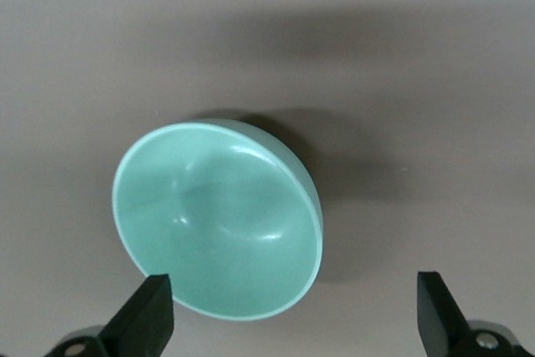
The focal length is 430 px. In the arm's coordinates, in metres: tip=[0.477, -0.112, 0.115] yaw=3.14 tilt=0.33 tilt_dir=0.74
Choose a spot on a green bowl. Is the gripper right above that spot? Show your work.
Green bowl: pixel (216, 204)
Going straight down, the gripper lands at: (348, 160)
Gap right in the image: about -0.091 m
Gap up in the image: about -0.038 m
Image right, in the arm's axes = (cos(yaw), sin(yaw)) = (cos(3.14), sin(3.14)) = (-1.000, 0.002)
Image up, in the arm's axes = (-sin(yaw), cos(yaw)) = (-0.002, -1.000)
Move = gap right * image right + gap up * image up = -0.091 * (-1.000, 0.002) + (-0.038) * (-0.002, -1.000) = (0.091, 0.038) m
New position = tip + move = (0.477, -0.112) + (0.091, 0.038) = (0.568, -0.074) m
Distance to move = sqrt(0.091^2 + 0.038^2) = 0.099 m
Lined up (within 0.02 m)? 0.099 >= 0.02, so no
